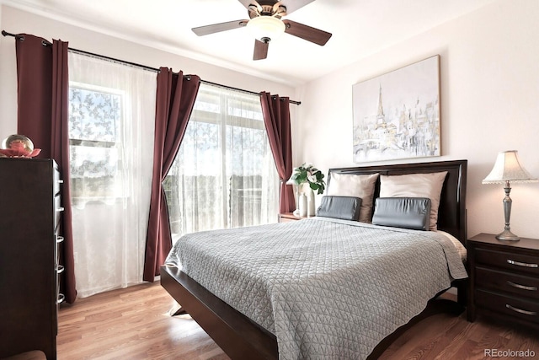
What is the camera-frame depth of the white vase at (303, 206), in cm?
381.9
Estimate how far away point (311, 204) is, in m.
3.828
